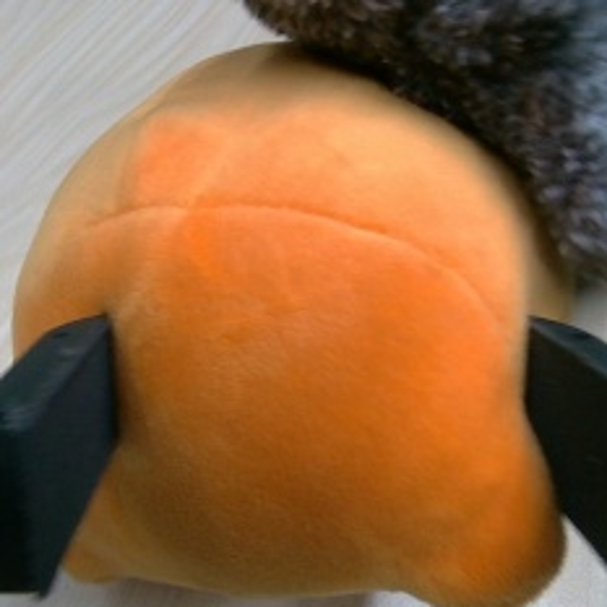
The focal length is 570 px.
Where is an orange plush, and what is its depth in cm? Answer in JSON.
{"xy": [295, 238], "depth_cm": 7.6}
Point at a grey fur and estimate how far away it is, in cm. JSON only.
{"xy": [595, 87], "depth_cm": 9.9}
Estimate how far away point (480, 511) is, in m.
0.075
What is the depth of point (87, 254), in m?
0.087
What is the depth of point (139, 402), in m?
0.081
